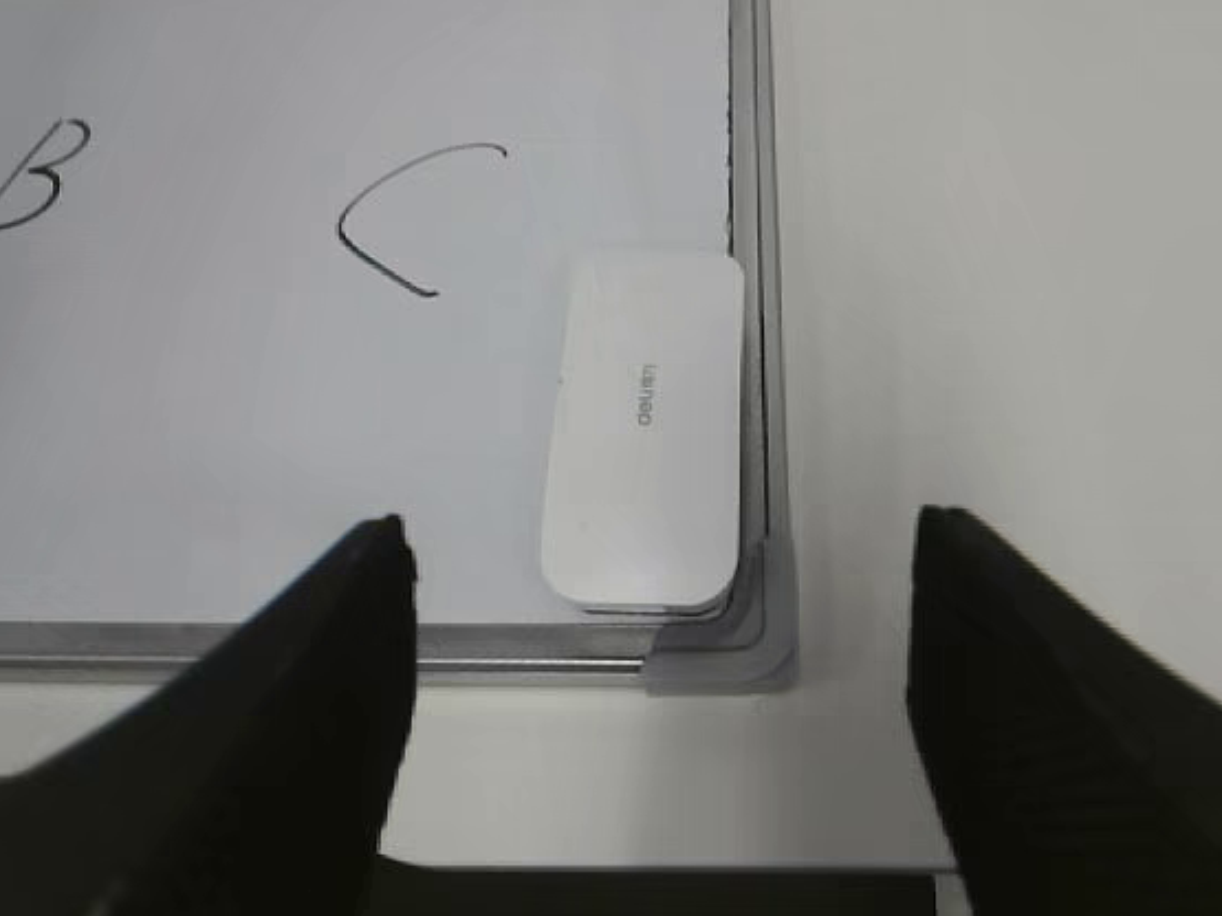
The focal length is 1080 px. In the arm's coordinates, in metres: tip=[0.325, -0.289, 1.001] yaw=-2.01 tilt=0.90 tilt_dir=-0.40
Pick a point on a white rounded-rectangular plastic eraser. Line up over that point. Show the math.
White rounded-rectangular plastic eraser: pixel (641, 529)
Going straight down, the gripper lands at: (691, 787)
Offset right in the image ≈ -0.013 m
Offset up in the image ≈ 0.072 m
Image right, in the arm's axes = (cos(yaw), sin(yaw)) = (cos(-2.01), sin(-2.01)) = (-0.425, -0.905)
Image up, in the arm's axes = (-sin(yaw), cos(yaw)) = (0.905, -0.425)
Move = offset right × image right + offset up × image up = -0.013 × (-0.425, -0.905) + 0.072 × (0.905, -0.425) = (0.071, -0.019) m
Goal = tip + move = (0.325, -0.289) + (0.071, -0.019) = (0.396, -0.308) m
Length of the move = √(0.071² + (-0.019)²) = 0.073 m
Lined up before the move (within 0.02 m)? 0.073 ≥ 0.02, so no
